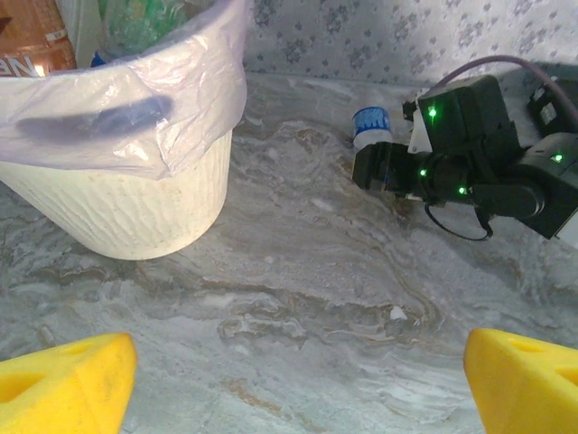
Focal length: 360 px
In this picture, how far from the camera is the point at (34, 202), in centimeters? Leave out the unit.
31.5
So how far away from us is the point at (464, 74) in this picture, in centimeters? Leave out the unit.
65.7
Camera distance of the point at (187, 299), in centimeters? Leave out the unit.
42.8
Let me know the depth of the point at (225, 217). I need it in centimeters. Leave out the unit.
48.5
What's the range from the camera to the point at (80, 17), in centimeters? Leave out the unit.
26.9
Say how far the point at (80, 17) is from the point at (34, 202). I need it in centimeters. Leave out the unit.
16.3
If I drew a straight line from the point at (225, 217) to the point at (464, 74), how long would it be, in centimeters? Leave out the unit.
52.1
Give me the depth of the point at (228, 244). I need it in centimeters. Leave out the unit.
46.7
